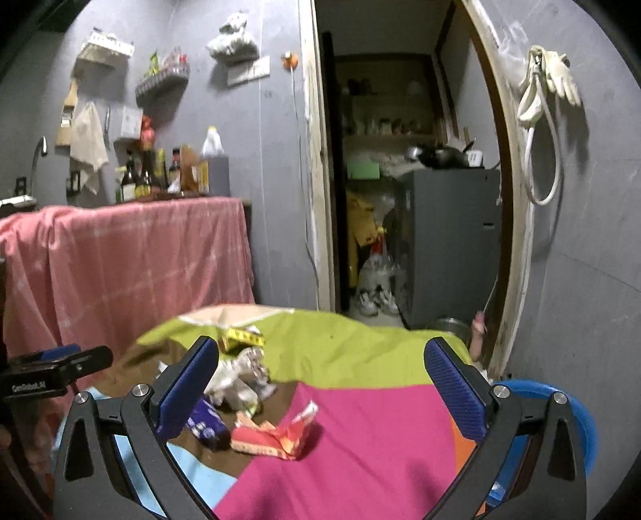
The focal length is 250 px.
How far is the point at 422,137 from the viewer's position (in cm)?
168.4

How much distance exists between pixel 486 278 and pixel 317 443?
46.81 inches

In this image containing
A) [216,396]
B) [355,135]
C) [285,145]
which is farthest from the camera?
[355,135]

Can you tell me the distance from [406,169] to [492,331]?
54.11 inches

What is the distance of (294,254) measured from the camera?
80.7cm

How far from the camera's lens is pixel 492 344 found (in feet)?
2.595

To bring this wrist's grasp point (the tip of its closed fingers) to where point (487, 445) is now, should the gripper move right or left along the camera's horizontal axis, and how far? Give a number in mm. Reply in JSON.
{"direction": "right", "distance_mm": 44}

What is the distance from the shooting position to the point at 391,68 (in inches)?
61.40

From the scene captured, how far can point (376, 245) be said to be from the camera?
1.674 m

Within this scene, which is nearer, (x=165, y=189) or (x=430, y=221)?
(x=165, y=189)

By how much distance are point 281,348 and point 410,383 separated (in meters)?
0.191

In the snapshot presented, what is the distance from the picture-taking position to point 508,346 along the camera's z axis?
709 mm

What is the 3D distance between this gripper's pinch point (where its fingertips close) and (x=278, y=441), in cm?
12.8

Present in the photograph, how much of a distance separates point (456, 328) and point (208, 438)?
1105 mm

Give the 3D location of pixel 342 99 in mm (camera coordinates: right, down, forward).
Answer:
(206, -1412, 1731)

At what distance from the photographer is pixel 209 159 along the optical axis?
2.012 feet

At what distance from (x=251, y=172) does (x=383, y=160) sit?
1400 mm

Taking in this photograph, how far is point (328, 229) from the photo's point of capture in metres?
0.796

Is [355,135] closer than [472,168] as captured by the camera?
No

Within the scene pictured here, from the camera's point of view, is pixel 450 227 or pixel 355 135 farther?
pixel 355 135

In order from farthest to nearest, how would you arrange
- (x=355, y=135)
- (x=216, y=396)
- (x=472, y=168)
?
(x=355, y=135), (x=472, y=168), (x=216, y=396)

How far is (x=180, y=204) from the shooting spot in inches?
18.02

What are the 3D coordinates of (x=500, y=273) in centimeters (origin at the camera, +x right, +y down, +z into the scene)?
(71.7, 2.8, 77.4)

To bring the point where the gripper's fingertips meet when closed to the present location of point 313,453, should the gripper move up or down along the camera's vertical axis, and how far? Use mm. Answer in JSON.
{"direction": "down", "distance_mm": 124}

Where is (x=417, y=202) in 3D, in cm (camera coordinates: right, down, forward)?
(44.1, -28.6, 100.3)

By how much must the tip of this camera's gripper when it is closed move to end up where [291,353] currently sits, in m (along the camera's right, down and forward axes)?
(-0.039, 0.086, 0.201)

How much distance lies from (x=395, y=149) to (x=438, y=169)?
969 mm
